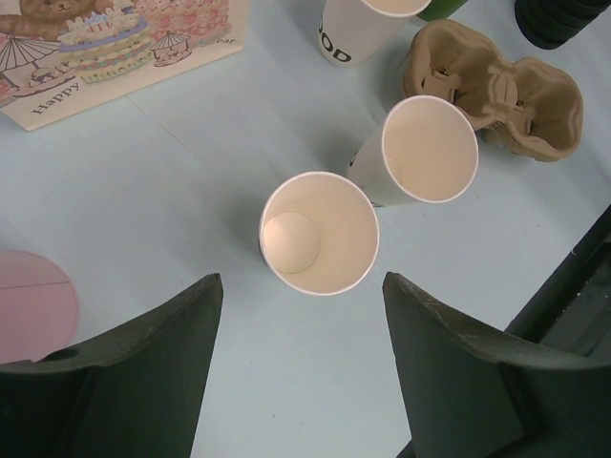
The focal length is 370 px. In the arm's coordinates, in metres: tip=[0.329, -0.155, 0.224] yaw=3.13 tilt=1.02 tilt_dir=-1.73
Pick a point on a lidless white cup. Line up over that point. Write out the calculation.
Lidless white cup: pixel (355, 28)
Spot straight below the gripper: (253, 277)
Error right in the picture ≈ 0.078 m
Error up in the picture ≈ 0.218 m
Picture right, in the arm's axes = (cos(yaw), sin(yaw)) = (cos(3.13), sin(3.13)) = (-1.000, 0.012)
Picture up, in the arm's axes = (-sin(yaw), cos(yaw)) = (-0.012, -1.000)
Move = error right × picture right + error up × picture up = 0.078 × (-1.000, 0.012) + 0.218 × (-0.012, -1.000) = (-0.081, -0.217) m
Goal = tip + move = (0.329, -0.155) + (-0.081, -0.217) = (0.248, -0.372) m
Length of the move = √((-0.081)² + (-0.217)²) = 0.232 m
Already lined up (within 0.02 m)? 0.232 ≥ 0.02, so no
